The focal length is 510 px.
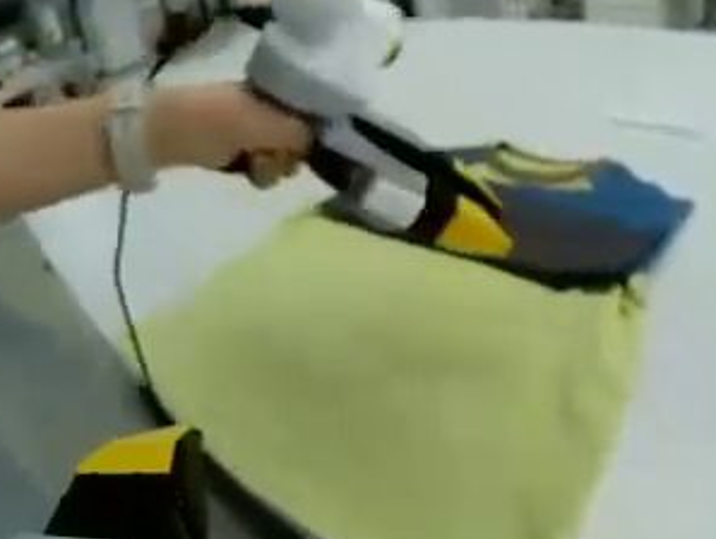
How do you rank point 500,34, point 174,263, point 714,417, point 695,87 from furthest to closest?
1. point 500,34
2. point 695,87
3. point 174,263
4. point 714,417

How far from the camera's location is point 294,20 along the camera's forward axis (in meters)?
0.231

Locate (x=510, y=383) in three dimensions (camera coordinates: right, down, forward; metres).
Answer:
(0.090, 0.071, 0.296)

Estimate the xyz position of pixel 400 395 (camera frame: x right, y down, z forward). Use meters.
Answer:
(0.024, 0.079, 0.312)

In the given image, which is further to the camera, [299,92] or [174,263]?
[174,263]

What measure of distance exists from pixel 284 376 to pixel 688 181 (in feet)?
1.354

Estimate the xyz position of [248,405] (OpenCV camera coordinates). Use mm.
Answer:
(-77, 92, 335)

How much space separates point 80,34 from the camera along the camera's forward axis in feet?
16.335

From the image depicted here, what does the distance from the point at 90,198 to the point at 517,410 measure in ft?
2.417

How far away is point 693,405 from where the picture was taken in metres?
0.239

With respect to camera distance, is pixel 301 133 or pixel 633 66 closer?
pixel 301 133

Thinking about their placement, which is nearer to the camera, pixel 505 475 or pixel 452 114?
pixel 505 475

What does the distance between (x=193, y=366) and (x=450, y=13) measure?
119.53 inches

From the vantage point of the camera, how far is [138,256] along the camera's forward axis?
546 mm

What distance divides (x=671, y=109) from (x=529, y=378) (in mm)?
497

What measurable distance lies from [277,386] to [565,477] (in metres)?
0.196

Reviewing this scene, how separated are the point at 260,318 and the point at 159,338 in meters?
0.097

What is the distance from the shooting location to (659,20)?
191.3 centimetres

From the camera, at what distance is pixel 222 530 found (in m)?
0.277

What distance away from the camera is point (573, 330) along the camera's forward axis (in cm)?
31.3

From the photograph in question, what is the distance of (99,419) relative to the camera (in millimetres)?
353

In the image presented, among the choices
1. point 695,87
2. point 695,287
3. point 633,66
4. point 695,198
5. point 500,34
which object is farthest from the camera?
point 500,34

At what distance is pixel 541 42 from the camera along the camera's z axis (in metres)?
0.955
